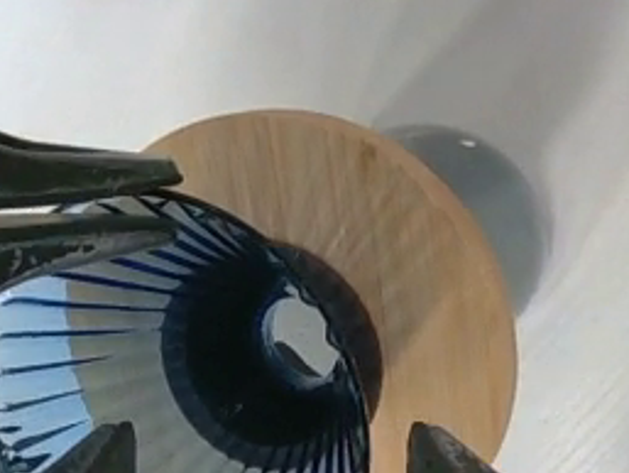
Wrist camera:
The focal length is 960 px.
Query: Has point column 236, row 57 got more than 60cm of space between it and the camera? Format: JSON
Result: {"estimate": false}
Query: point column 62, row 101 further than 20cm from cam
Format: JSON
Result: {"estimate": true}
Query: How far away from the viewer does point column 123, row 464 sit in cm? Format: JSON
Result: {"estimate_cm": 12.9}
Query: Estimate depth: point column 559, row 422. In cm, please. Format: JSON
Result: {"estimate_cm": 35.7}
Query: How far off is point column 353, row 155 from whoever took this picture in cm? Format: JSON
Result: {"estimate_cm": 21.7}
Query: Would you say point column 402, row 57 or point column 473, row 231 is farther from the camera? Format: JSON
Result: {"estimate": "point column 402, row 57"}
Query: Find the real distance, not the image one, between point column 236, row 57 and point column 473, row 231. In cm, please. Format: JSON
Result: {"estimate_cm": 18.2}
